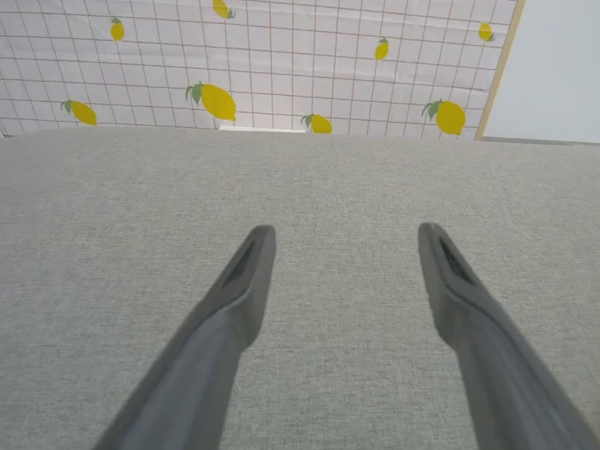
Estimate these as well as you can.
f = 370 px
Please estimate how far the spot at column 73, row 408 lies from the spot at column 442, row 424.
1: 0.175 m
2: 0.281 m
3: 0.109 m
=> 1: 0.175 m
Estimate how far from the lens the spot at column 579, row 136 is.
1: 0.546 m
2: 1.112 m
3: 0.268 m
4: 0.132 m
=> 2: 1.112 m
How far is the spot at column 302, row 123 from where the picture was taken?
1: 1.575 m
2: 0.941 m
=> 2: 0.941 m
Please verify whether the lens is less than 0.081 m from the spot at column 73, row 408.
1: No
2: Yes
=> 1: No
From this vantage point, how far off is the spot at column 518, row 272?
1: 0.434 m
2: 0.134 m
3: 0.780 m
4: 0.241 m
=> 4: 0.241 m
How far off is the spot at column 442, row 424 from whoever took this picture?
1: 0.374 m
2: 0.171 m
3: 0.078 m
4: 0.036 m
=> 2: 0.171 m
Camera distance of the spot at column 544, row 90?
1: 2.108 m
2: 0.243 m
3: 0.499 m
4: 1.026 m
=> 4: 1.026 m
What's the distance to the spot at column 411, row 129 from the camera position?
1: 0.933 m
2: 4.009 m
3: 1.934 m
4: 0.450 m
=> 1: 0.933 m
